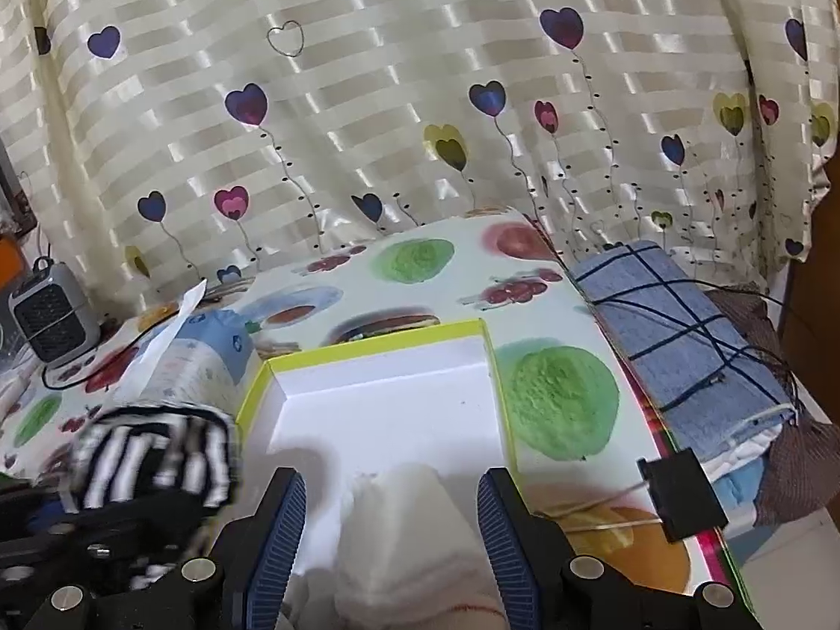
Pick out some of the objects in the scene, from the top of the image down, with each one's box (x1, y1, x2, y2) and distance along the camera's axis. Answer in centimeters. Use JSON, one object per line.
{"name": "blue plaid cloth", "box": [572, 241, 791, 463], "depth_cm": 43.2}
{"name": "gray portable speaker", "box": [8, 258, 100, 366], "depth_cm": 49.7}

